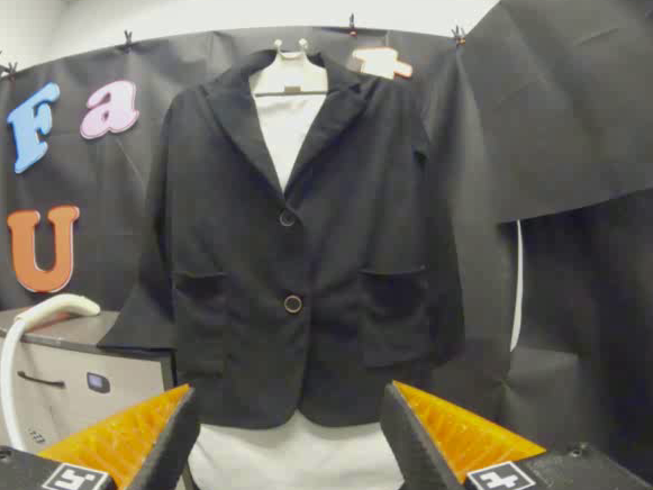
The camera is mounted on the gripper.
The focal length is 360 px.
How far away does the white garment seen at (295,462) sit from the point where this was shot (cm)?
40.9 cm
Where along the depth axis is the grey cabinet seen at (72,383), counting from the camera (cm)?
43.8 cm
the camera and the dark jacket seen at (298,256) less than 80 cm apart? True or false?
True
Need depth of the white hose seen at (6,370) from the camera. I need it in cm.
37.1 cm
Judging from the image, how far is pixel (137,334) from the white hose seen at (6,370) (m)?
0.271 m
